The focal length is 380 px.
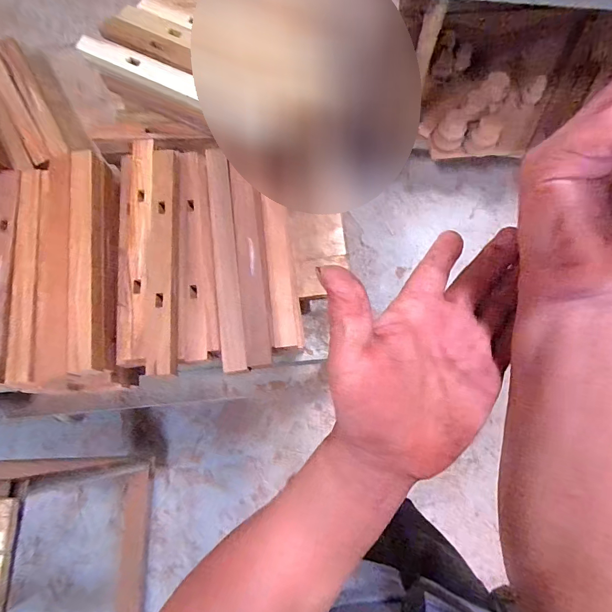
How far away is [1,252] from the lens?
1.779 feet

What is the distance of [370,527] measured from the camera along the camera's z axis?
23.0cm

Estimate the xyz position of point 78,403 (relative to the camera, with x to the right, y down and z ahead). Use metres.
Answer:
(-0.665, 0.286, 1.111)

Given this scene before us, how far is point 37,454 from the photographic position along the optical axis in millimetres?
1237

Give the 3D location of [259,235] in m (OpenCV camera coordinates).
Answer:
(-0.063, -0.095, 0.513)

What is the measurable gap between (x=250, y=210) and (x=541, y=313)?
15.80 inches

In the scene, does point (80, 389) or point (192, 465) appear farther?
point (192, 465)

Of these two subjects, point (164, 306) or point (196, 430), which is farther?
point (196, 430)

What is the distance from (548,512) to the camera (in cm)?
22.0

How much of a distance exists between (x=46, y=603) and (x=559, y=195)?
1.566 meters

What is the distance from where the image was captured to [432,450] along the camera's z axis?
0.719ft

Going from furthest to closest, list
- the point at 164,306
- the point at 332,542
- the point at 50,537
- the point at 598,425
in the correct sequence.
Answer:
the point at 50,537, the point at 164,306, the point at 332,542, the point at 598,425

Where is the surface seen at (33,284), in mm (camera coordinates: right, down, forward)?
(-375, -30, 523)

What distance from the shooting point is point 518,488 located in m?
0.231

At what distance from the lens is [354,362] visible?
0.655 feet

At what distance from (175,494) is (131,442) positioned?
0.277 m

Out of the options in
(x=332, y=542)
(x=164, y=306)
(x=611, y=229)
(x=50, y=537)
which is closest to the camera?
(x=611, y=229)

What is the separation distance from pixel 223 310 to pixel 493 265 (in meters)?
0.330

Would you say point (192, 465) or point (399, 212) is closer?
point (192, 465)

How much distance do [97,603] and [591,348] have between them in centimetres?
149.2

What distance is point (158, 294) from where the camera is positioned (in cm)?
49.0

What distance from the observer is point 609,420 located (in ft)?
0.670

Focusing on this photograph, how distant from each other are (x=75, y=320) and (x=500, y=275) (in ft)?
1.560
